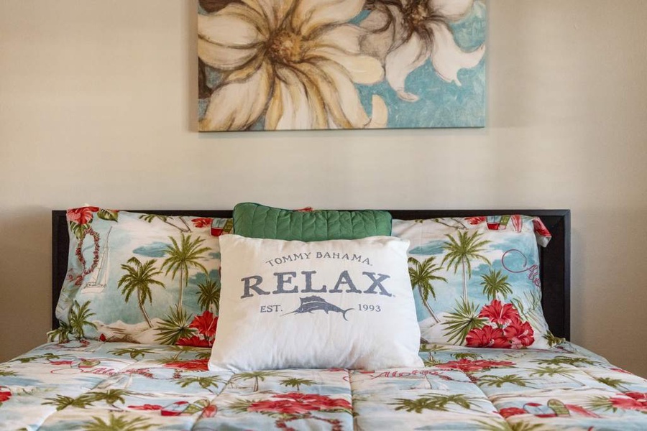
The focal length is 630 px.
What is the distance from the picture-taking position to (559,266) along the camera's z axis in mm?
1987

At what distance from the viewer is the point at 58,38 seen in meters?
2.20

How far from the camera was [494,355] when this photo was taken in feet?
5.32

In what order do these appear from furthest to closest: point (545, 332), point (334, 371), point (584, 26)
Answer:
point (584, 26), point (545, 332), point (334, 371)

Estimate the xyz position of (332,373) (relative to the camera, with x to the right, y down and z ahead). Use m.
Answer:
(0.02, 0.35, 1.42)

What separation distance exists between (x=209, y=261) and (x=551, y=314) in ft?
3.50

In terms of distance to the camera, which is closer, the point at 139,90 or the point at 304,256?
the point at 304,256

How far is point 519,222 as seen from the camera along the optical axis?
1.85 m

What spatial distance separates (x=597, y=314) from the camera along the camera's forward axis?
2.10m

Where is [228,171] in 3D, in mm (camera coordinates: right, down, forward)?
(-326, -151, 2170)

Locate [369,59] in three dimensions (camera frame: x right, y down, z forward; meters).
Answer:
(0.15, -0.51, 2.08)

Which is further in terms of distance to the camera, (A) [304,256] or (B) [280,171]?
(B) [280,171]

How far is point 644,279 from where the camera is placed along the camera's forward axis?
2092 mm

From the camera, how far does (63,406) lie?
1.15m

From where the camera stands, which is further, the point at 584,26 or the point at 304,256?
the point at 584,26

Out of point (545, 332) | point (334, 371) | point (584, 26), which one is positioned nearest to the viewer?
point (334, 371)

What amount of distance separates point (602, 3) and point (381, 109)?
2.61ft

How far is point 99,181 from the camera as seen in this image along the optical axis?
7.21 feet

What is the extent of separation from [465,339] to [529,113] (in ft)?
2.72

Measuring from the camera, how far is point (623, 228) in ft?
6.85

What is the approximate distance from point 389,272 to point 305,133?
0.75m

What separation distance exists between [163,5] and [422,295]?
131 centimetres

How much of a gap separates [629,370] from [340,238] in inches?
44.9
